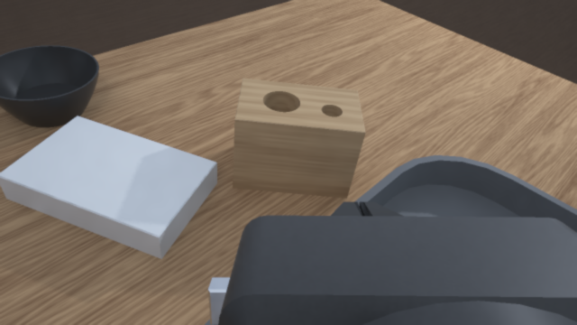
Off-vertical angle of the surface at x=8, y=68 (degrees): 21 degrees
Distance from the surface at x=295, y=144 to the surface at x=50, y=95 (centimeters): 23 cm
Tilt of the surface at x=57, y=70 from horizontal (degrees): 63 degrees
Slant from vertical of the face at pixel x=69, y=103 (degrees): 21 degrees
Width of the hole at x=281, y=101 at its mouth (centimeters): 3 cm
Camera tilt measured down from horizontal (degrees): 41 degrees
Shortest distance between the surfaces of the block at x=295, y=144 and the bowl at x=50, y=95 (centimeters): 12 cm
